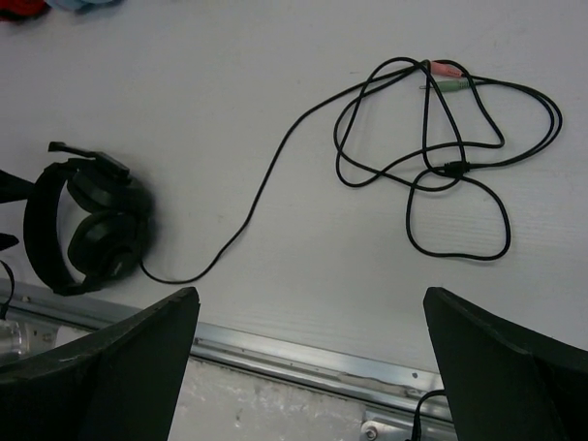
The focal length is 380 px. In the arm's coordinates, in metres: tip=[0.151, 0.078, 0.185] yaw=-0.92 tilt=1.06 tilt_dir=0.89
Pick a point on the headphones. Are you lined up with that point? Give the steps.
Headphones: at (108, 242)
Where the gripper would land if lowered vertically: (405, 297)
Gap right in the image: about -0.297 m
Gap up in the image: about 0.062 m
Image right, in the arm's axes = (cos(yaw), sin(yaw)) = (cos(-0.92), sin(-0.92)) = (0.606, -0.796)
Image up, in the arm's axes = (-sin(yaw), cos(yaw)) = (0.796, 0.606)
Move = gap right * image right + gap up * image up = -0.297 * (0.606, -0.796) + 0.062 * (0.796, 0.606) = (-0.131, 0.274) m
Goal = tip + move = (0.151, 0.078) + (-0.131, 0.274) = (0.020, 0.352) m
Distance to move = sqrt((-0.131)^2 + 0.274^2) = 0.304 m
Lined up (within 0.02 m)? 0.304 >= 0.02, so no
